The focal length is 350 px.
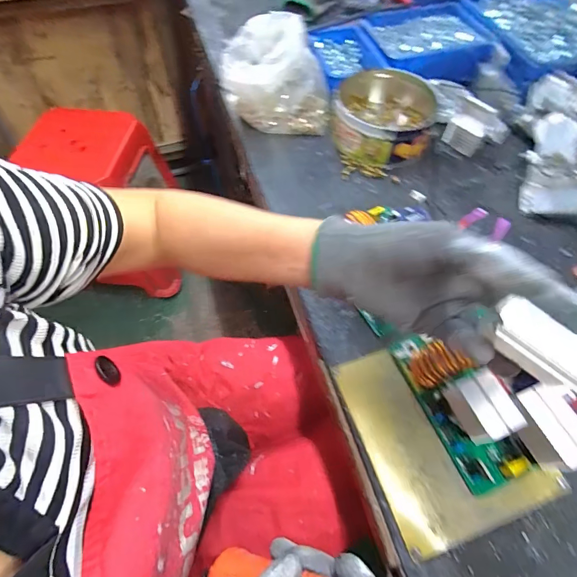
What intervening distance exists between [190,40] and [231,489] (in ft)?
4.235

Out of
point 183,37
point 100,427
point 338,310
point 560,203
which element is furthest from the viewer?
point 183,37

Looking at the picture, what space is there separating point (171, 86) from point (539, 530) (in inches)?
60.70

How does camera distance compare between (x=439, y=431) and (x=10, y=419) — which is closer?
(x=10, y=419)

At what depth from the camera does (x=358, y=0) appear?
76.0 cm

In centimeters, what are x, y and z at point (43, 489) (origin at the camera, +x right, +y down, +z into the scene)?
(-13.4, 11.0, 19.3)

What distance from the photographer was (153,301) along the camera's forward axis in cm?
125.9

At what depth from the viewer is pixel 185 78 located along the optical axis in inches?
50.67

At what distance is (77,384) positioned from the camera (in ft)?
0.730

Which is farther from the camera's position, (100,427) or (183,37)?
(183,37)

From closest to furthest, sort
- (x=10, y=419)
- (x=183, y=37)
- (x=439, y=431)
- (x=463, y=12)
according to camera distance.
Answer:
1. (x=10, y=419)
2. (x=439, y=431)
3. (x=463, y=12)
4. (x=183, y=37)

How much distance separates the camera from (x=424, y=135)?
49.2 centimetres

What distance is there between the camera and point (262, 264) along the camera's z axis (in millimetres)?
296

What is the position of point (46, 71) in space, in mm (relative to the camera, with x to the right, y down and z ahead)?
(-817, -733, 1188)

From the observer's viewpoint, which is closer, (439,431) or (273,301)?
(439,431)

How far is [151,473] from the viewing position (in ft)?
0.811

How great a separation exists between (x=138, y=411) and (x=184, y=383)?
0.736ft

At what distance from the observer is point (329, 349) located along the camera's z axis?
38.4cm

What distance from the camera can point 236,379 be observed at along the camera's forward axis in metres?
0.485

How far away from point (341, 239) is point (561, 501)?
310mm

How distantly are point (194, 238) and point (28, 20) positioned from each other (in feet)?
4.208

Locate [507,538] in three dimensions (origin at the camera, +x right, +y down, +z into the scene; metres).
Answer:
(0.184, 0.210, 0.296)

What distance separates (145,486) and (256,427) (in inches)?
10.07
